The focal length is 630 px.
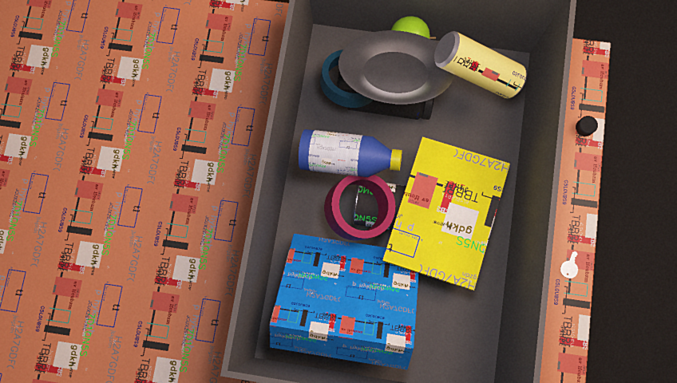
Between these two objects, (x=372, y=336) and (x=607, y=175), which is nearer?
(x=372, y=336)

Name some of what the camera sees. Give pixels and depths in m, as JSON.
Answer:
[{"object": "book", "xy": [447, 213], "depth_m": 0.962}, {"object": "can", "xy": [480, 65], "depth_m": 0.872}, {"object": "bottle", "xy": [346, 154], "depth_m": 0.881}, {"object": "key", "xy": [569, 267], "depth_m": 1.027}]

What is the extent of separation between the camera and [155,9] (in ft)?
3.72

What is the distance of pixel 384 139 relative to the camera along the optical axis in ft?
3.53

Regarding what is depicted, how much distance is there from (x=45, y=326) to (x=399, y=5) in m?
0.78

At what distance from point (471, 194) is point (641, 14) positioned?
1205mm

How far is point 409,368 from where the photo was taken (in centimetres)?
100.5

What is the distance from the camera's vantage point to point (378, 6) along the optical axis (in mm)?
1017

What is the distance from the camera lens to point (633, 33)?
181.2 cm

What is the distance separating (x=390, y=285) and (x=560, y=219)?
1.057 feet

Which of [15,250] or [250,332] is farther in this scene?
[15,250]

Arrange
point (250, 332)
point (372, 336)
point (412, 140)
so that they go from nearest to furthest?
point (372, 336) → point (250, 332) → point (412, 140)

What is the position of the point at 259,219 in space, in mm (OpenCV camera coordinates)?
(-109, 38, 872)

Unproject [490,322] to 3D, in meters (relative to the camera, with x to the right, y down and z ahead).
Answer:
(0.246, 0.212, 1.014)

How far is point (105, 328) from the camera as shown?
1.03m

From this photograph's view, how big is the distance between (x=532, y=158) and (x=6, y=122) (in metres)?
0.90

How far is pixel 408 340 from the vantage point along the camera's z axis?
2.873 ft

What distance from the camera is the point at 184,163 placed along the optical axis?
108.1 cm
